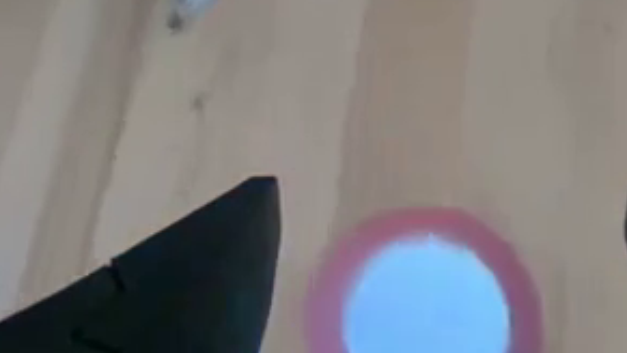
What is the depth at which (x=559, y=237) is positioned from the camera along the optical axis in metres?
0.274

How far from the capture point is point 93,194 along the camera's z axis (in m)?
0.301

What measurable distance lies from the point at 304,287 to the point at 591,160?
0.127 metres

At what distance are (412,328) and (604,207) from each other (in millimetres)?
186

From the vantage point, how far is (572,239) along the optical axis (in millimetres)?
273

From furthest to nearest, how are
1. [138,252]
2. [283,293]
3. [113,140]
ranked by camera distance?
[113,140]
[283,293]
[138,252]

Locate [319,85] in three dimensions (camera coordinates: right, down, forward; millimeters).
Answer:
(3, -40, 301)

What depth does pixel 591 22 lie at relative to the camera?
293 millimetres

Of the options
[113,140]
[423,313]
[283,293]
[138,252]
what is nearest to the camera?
[138,252]

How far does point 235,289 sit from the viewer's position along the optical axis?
88mm

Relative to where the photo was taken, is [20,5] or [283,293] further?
[20,5]

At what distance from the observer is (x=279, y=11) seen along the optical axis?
0.311 meters

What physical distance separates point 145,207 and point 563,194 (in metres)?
0.170

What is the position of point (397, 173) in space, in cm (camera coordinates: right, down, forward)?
(3.5, -0.2, 28.8)

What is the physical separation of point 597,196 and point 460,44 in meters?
0.087

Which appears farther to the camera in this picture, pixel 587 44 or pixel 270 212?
pixel 587 44

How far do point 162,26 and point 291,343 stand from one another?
0.485 ft

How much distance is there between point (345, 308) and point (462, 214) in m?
0.166

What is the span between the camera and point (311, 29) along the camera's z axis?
0.308 metres

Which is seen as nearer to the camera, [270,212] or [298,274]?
[270,212]

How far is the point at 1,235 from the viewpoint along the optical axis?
0.302 metres

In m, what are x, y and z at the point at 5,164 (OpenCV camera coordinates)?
(-0.127, -0.006, 0.309)

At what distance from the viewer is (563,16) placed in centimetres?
29.5
